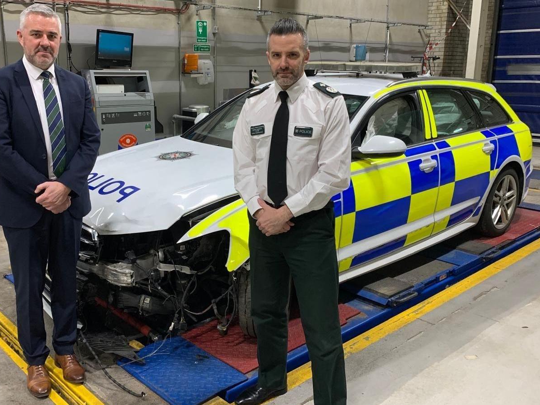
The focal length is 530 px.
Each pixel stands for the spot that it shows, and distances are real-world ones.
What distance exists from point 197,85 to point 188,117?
2.69 feet

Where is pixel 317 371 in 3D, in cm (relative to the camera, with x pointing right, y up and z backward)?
(20, -74, -234)

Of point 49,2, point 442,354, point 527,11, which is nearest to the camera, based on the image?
point 442,354

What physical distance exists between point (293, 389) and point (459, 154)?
7.60 feet

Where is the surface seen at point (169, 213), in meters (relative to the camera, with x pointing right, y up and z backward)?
(-0.52, -0.06, -2.76)

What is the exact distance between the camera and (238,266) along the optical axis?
2.80m

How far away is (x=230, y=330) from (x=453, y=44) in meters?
11.7

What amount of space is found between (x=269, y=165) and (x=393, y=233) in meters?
1.66

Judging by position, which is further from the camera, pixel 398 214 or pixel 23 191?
pixel 398 214

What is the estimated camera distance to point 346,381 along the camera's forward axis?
9.48 feet

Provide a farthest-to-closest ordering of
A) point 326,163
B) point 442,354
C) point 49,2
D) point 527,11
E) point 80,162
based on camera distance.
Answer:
point 527,11
point 49,2
point 442,354
point 80,162
point 326,163

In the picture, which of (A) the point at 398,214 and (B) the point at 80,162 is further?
(A) the point at 398,214

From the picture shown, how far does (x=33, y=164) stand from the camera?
2478mm

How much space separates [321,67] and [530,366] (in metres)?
7.08

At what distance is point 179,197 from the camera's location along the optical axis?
284cm

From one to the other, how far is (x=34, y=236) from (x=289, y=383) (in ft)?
4.94

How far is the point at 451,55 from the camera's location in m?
13.0

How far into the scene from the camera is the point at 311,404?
264 cm

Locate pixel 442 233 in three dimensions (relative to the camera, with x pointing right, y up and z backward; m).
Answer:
(1.36, -0.24, -4.31)

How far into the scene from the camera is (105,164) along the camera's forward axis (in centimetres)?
356

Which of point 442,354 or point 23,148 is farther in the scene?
point 442,354

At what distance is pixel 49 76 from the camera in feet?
8.19

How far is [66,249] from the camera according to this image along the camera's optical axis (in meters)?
2.67
